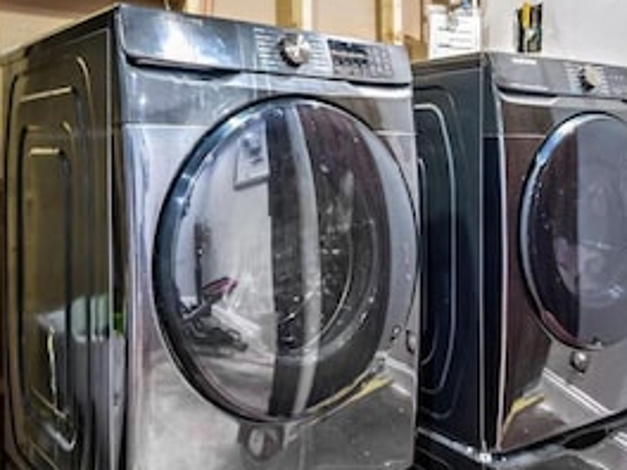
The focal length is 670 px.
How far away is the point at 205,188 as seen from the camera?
1.32m

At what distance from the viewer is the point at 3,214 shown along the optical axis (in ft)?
6.40

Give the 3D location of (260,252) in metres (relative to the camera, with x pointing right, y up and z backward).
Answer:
(-0.11, -0.03, -1.40)

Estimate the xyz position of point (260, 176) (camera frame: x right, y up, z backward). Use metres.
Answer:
(-0.11, 0.12, -1.39)

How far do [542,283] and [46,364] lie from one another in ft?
4.24

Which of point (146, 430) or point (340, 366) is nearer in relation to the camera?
point (146, 430)

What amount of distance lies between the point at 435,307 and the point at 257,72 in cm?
92

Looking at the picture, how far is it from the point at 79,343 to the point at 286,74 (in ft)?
2.39

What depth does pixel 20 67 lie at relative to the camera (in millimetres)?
1758

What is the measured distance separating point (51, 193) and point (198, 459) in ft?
2.30

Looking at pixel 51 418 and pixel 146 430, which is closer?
pixel 146 430

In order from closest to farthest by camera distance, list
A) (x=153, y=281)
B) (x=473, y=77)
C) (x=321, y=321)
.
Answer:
(x=153, y=281), (x=321, y=321), (x=473, y=77)

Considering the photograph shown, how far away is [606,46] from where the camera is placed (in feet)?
8.05

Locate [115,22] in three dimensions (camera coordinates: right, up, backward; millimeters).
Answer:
(-376, 407, -1255)

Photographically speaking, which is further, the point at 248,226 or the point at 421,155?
the point at 421,155

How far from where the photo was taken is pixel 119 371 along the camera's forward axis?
1.32 meters

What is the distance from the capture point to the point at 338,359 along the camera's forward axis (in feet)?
5.09

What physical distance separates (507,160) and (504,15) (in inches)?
52.3

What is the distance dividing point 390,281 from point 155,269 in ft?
1.93

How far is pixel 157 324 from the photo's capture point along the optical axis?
1.30 metres

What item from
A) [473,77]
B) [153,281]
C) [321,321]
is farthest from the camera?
[473,77]

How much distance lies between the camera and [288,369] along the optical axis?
57.5 inches

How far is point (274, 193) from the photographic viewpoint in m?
1.41
